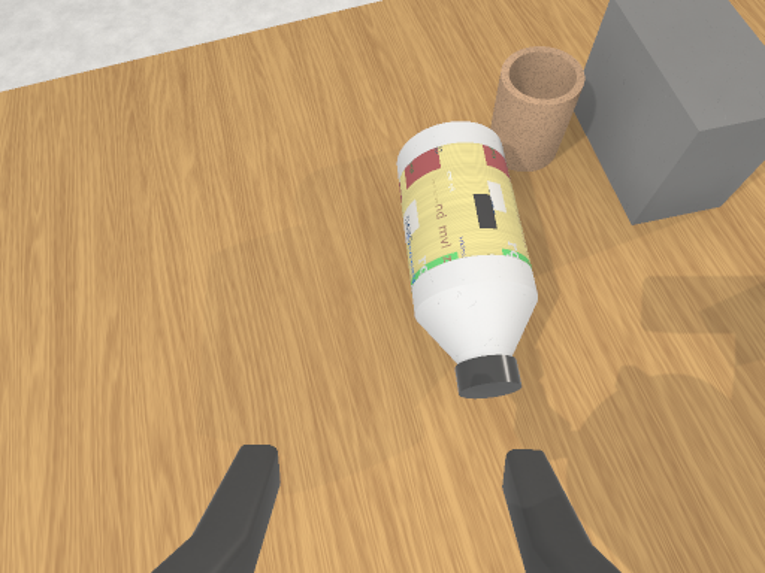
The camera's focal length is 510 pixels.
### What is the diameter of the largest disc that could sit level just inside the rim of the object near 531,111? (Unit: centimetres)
About 4 cm.

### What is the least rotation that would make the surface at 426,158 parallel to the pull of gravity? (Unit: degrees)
About 58°.

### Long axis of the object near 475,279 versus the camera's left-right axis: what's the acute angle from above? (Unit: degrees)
About 85°.

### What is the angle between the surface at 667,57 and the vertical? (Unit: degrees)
About 90°.

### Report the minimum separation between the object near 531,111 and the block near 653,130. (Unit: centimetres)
About 2 cm.

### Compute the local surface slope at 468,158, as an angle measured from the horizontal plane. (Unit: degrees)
About 8°.

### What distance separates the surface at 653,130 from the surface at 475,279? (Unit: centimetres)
About 14 cm.

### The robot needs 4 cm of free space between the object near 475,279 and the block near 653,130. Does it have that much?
Yes.

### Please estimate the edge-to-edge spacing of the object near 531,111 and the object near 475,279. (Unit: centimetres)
About 2 cm.

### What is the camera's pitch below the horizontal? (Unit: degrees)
About 64°.

